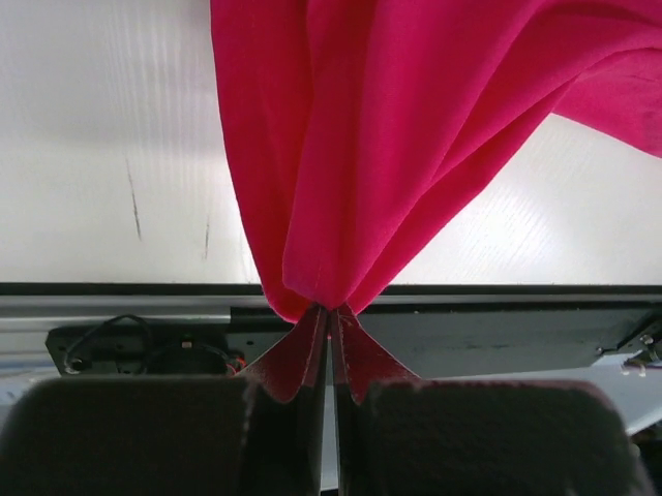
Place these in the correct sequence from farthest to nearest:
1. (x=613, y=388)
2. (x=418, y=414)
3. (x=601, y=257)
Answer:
(x=613, y=388)
(x=601, y=257)
(x=418, y=414)

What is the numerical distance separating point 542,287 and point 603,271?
6.0 centimetres

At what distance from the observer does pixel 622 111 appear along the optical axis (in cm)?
23.4

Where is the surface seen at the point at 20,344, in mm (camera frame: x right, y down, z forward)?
(-224, 64, 287)

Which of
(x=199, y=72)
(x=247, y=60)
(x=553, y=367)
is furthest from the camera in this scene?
(x=553, y=367)

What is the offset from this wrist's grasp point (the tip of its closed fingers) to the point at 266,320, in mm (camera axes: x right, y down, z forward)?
(-53, 37, 184)

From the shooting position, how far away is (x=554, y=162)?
0.27 m

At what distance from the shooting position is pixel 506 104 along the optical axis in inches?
7.35

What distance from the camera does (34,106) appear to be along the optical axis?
18.9cm

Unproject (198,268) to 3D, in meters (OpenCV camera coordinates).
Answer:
(-0.096, 0.010, 0.288)

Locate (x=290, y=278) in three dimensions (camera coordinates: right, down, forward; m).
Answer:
(-0.015, 0.008, 0.139)

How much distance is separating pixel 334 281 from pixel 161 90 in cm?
13.3

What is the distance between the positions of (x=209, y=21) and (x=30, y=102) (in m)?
0.09

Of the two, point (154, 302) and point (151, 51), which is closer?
point (151, 51)

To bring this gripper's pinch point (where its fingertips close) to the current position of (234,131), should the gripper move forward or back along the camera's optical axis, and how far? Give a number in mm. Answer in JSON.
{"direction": "forward", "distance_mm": 28}

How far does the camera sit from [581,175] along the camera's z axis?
0.28 meters

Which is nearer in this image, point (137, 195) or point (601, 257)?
point (137, 195)

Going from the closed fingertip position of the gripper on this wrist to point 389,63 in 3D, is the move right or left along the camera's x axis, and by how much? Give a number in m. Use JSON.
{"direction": "right", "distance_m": 0.023}

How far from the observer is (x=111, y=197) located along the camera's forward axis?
0.763 ft

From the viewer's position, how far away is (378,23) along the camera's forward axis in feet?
0.48

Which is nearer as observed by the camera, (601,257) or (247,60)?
(247,60)

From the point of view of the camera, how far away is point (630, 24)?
18.6cm

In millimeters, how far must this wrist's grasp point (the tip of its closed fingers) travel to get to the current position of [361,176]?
48

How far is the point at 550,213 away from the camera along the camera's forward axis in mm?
310

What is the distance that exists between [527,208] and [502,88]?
14.2cm

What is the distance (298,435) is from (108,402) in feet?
0.11

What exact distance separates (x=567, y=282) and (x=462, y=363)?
0.489 feet
